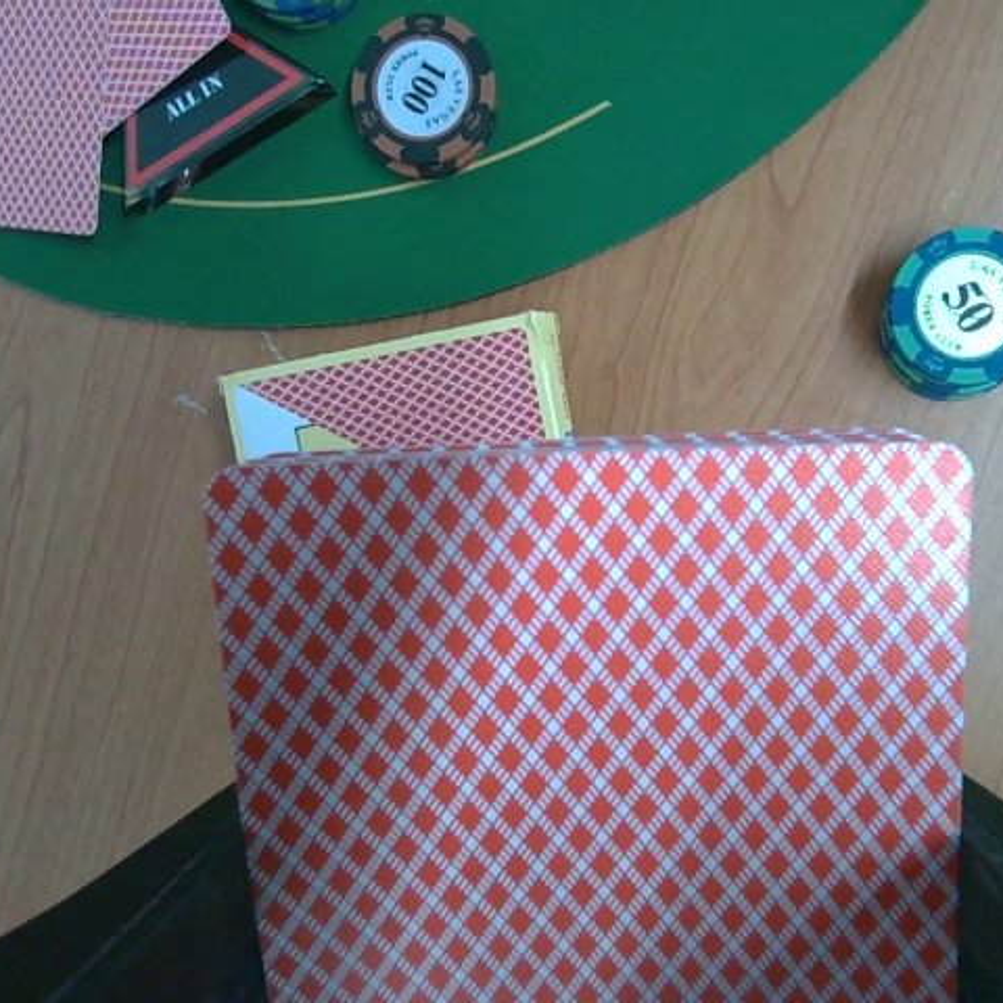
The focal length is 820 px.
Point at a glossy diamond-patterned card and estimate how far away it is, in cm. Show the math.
Location: (592, 711)
Edge pixels: (230, 717), (962, 717)
Size in pixels = 962 - 230 = 732 px
Physical size ≈ 6.2 cm
Depth = focal length · physical size / size in pixels = 820 · 6.2 / 732 = 6.9 cm
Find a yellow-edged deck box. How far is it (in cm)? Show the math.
Location: (393, 398)
Edge pixels: (228, 417), (563, 372)
Size in pixels = √((563 - 228)² + (417 - 372)²) = 338 px
Physical size ≈ 9.3 cm
Depth = focal length · physical size / size in pixels = 820 · 9.3 / 338 = 22.6 cm
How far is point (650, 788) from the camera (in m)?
0.069
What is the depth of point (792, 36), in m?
0.221
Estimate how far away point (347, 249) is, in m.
0.236
